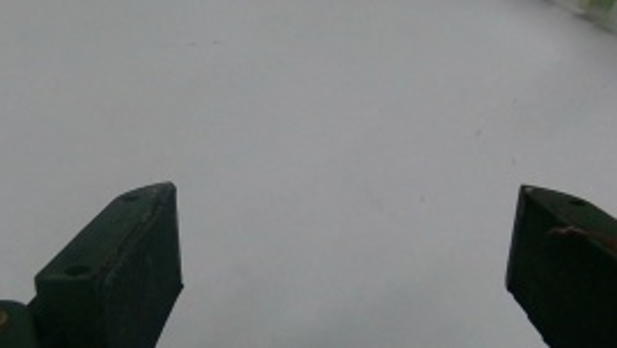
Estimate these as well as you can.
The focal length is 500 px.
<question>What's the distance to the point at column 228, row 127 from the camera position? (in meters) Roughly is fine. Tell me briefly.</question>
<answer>In this image, the depth of the point at column 228, row 127 is roughly 0.24 meters.</answer>
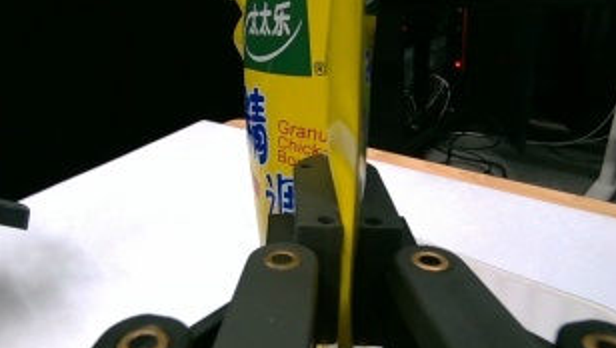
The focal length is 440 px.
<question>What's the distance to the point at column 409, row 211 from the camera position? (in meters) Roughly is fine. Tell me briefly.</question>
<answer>In this image, the depth of the point at column 409, row 211 is roughly 0.44 meters.</answer>
